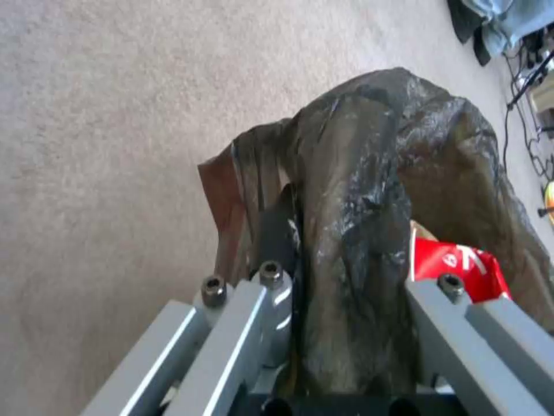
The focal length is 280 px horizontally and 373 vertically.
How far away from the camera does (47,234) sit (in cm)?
26.3

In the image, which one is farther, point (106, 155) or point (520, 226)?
point (106, 155)

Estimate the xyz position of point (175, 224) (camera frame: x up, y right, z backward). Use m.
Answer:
(-0.014, -0.120, -0.333)

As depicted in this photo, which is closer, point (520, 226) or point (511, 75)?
point (520, 226)

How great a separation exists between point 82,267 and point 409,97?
11.85 inches

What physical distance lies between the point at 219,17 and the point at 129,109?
195 millimetres

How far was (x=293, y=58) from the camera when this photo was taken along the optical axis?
52.5cm

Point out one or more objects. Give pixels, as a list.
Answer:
- red packet (456,266)

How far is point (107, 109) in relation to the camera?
31.9 centimetres

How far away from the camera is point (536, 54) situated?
158.8 centimetres

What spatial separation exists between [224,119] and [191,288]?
0.183m

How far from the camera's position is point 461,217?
0.686 feet

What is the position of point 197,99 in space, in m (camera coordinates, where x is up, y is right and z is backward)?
(0.112, -0.110, -0.387)

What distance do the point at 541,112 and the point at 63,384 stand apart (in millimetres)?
2373

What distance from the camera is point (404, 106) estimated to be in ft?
0.500

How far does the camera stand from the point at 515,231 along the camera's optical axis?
0.658 ft

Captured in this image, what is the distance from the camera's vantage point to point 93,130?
305 millimetres

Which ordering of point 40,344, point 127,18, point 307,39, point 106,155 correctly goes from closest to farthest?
point 40,344, point 106,155, point 127,18, point 307,39
